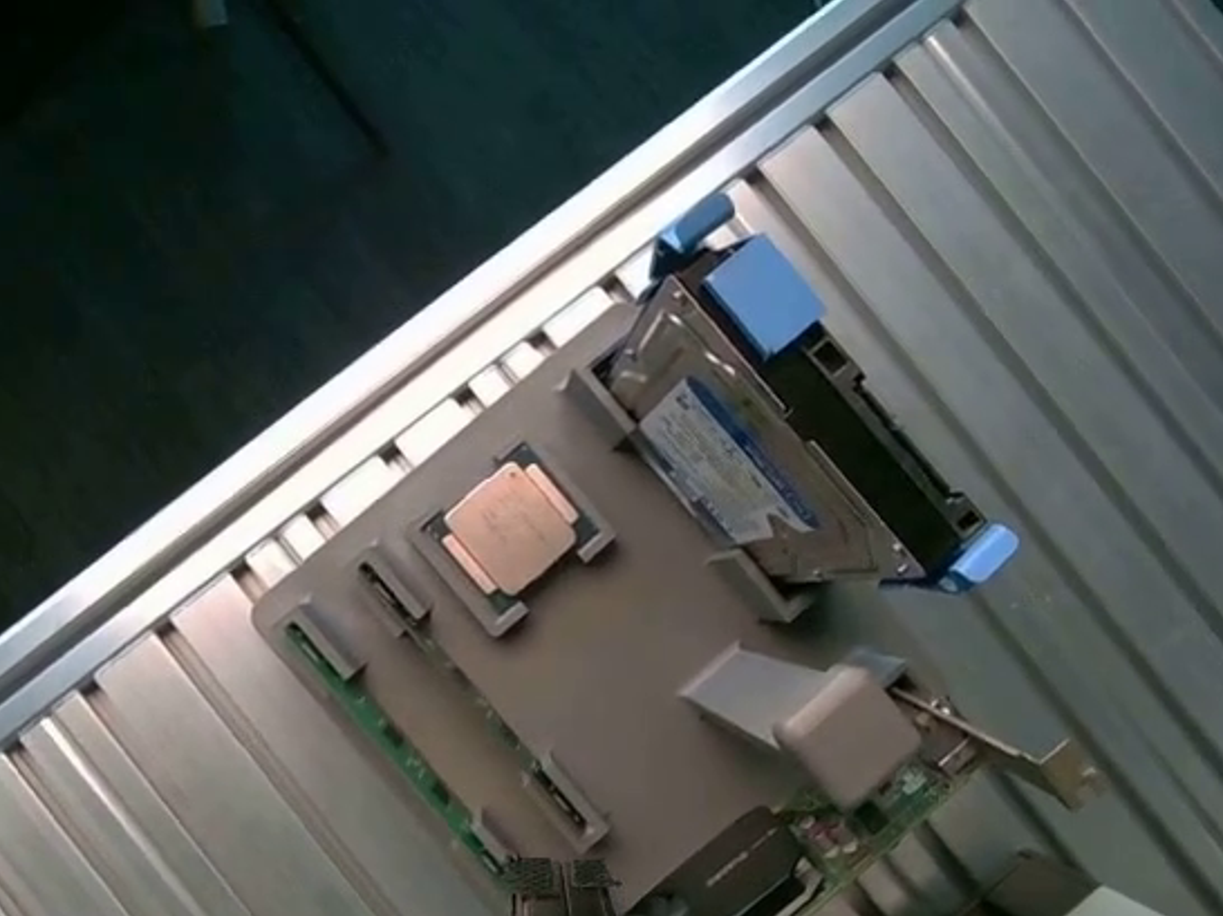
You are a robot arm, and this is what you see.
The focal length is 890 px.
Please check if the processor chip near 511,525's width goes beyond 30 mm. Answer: yes
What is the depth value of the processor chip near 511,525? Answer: 352 mm
